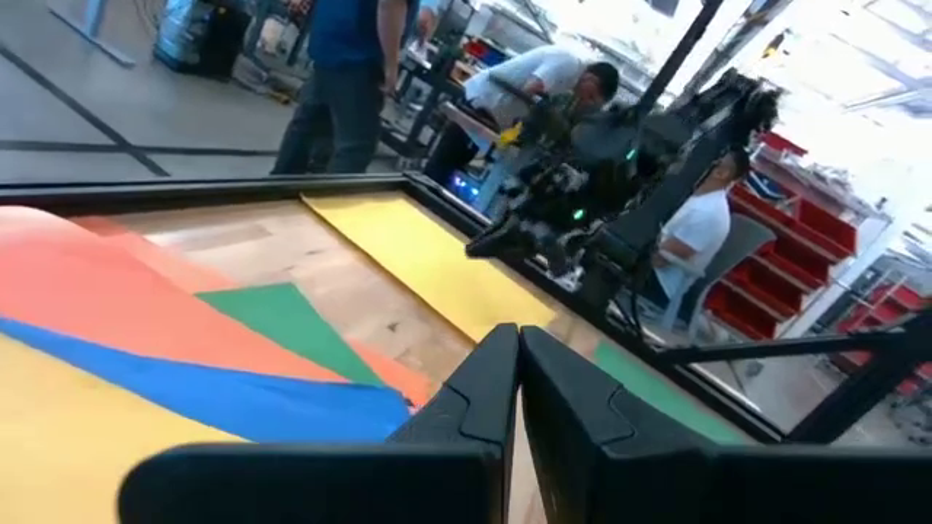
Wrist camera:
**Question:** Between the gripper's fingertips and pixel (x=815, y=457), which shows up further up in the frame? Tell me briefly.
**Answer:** The gripper's fingertips are further up in the frame.

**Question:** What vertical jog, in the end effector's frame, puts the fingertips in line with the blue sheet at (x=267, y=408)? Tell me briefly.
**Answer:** 11.6 cm down in the wrist view.

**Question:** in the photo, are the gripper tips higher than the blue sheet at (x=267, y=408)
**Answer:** Yes.

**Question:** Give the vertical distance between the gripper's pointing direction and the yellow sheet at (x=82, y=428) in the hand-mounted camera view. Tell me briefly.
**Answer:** 8.6 cm down.

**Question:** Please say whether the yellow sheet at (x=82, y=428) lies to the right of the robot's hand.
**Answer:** no

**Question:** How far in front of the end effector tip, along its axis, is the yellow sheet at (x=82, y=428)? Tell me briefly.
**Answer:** About 7.6 cm, forward only.

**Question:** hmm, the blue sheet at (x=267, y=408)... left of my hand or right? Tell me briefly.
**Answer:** Easy: left.

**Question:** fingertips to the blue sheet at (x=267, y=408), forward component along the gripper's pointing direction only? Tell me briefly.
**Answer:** It's 13.1 cm.

